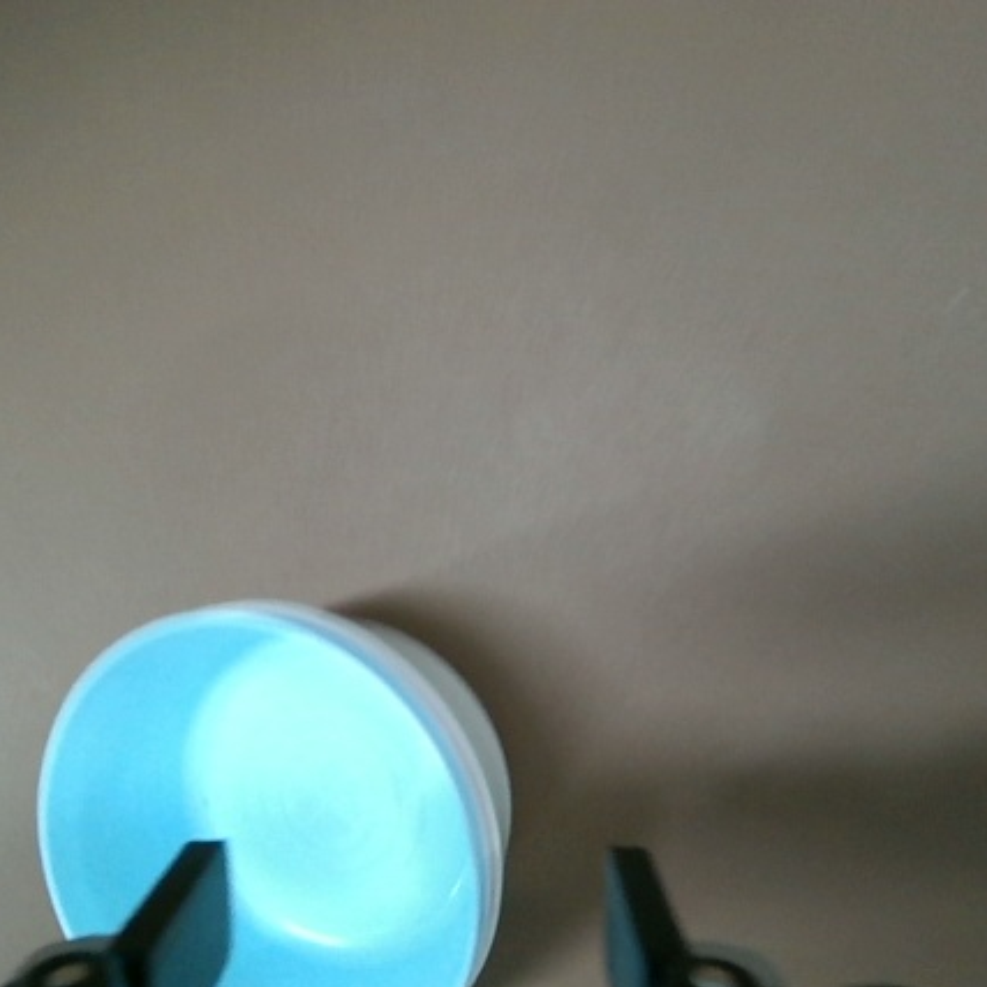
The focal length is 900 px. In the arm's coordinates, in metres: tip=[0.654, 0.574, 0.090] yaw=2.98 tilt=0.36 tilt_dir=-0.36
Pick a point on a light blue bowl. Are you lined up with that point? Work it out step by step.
Light blue bowl: at (299, 733)
Going straight down, the gripper lands at: (555, 756)
Offset right in the picture ≈ -0.071 m
Offset up in the picture ≈ 0.006 m
Picture right, in the arm's axes = (cos(yaw), sin(yaw)) = (cos(2.98), sin(2.98)) = (-0.987, 0.161)
Picture up, in the arm's axes = (-sin(yaw), cos(yaw)) = (-0.161, -0.987)
Move = offset right × picture right + offset up × picture up = -0.071 × (-0.987, 0.161) + 0.006 × (-0.161, -0.987) = (0.069, -0.017) m
Goal = tip + move = (0.654, 0.574) + (0.069, -0.017) = (0.723, 0.557) m
Length of the move = √(0.069² + (-0.017)²) = 0.071 m
Lined up (within 0.02 m)? 0.071 ≥ 0.02, so no
